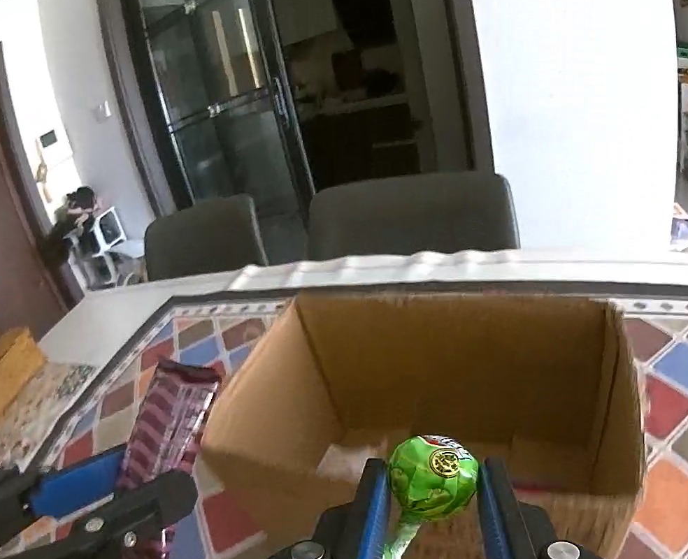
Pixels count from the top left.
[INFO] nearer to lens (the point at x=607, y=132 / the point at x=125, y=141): the point at x=607, y=132
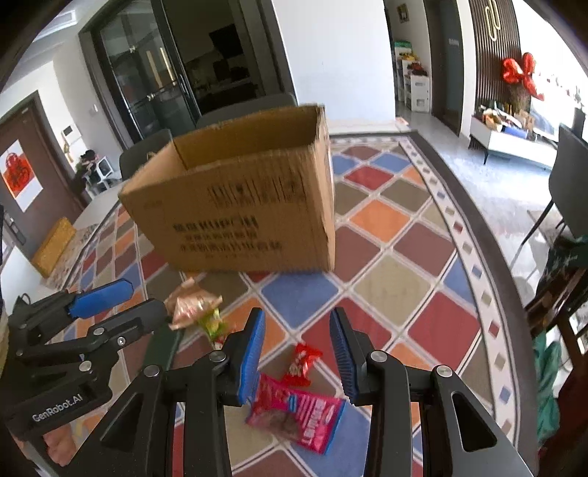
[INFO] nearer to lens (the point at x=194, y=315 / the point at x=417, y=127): the point at x=194, y=315
